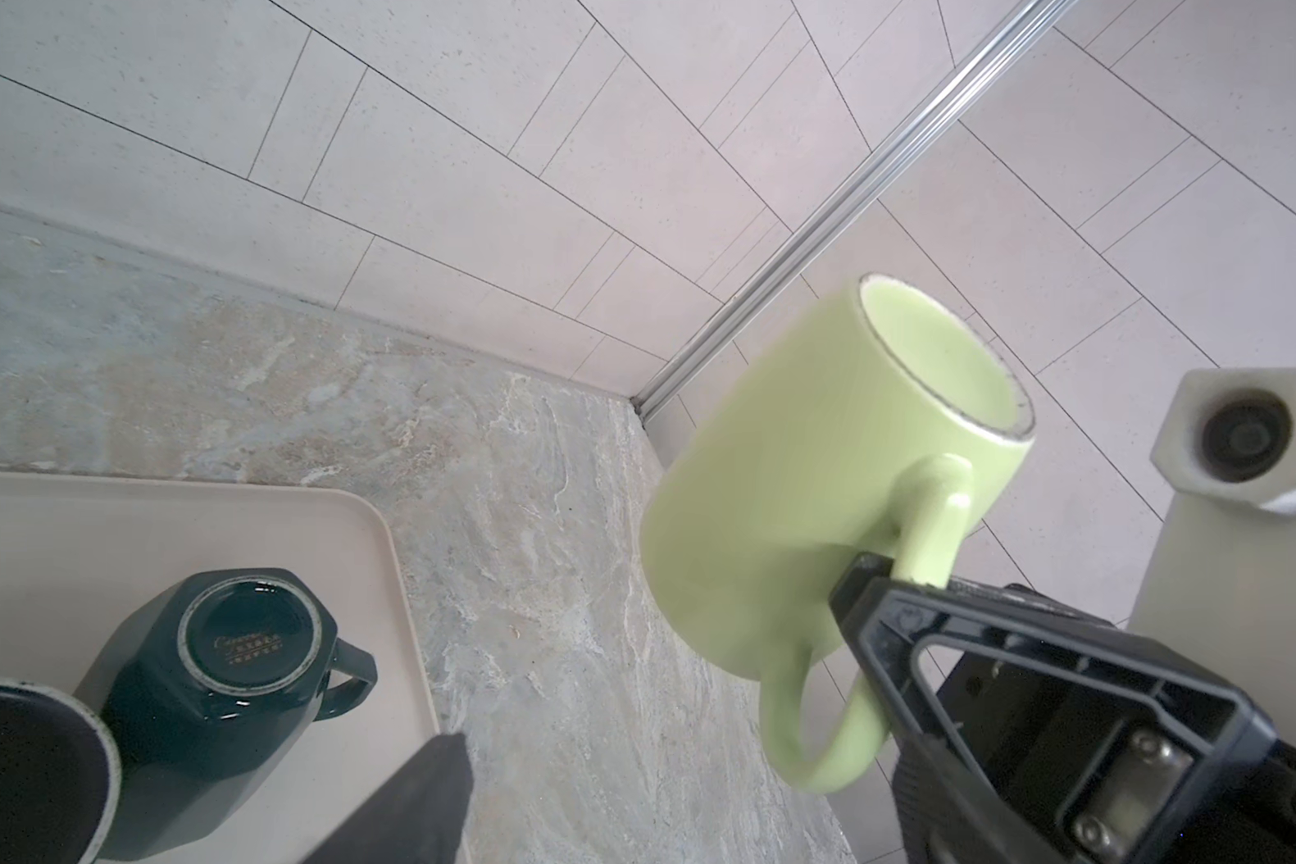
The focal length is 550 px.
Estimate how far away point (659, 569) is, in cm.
15.7
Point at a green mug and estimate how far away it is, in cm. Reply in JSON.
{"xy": [865, 443], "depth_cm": 12.1}
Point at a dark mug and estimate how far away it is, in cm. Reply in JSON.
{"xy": [203, 685], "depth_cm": 19.0}
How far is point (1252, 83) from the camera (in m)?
0.525
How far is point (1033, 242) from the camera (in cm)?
62.0
